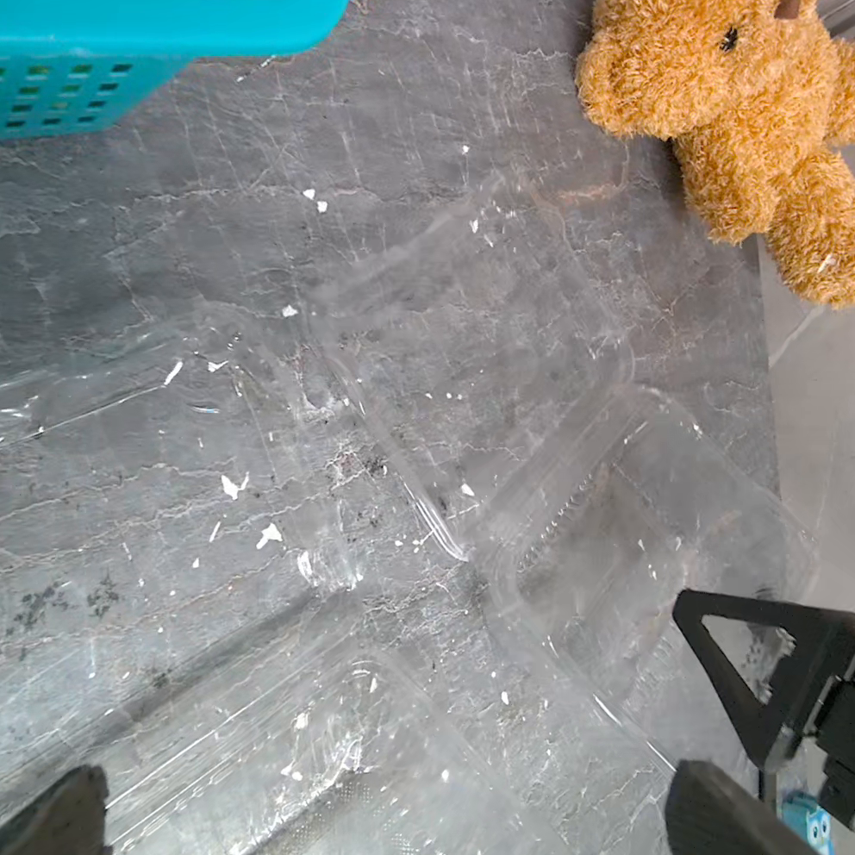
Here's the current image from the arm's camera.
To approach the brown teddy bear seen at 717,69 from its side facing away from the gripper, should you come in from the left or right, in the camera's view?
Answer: Right.
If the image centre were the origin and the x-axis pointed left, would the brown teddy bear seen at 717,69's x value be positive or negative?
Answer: Negative.
